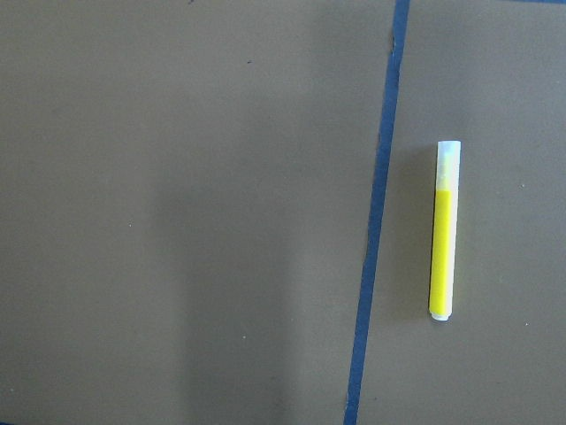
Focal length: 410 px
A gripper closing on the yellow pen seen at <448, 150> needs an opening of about 1.6 cm.
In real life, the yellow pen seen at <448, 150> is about 13.2 cm long.
